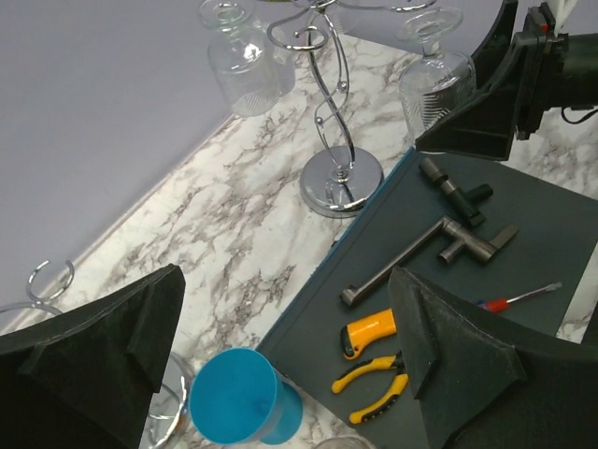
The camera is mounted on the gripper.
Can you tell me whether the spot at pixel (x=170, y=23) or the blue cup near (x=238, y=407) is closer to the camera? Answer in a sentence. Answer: Measured from the camera, the closer of the spot at pixel (x=170, y=23) and the blue cup near (x=238, y=407) is the blue cup near (x=238, y=407).
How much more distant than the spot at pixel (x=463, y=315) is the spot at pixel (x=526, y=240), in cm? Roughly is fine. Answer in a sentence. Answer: The depth offset of the spot at pixel (x=526, y=240) relative to the spot at pixel (x=463, y=315) is 40 centimeters.
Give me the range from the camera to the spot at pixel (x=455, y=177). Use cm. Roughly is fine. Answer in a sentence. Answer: Measured from the camera, the spot at pixel (x=455, y=177) is 56 centimeters away.
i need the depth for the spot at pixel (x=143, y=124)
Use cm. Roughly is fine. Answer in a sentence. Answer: The depth of the spot at pixel (x=143, y=124) is 65 centimeters.
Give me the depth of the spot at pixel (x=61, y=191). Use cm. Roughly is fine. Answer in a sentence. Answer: Looking through the camera, the spot at pixel (x=61, y=191) is about 58 centimeters away.
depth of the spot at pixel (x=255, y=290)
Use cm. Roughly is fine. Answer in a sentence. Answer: The camera depth at the spot at pixel (x=255, y=290) is 57 centimeters.
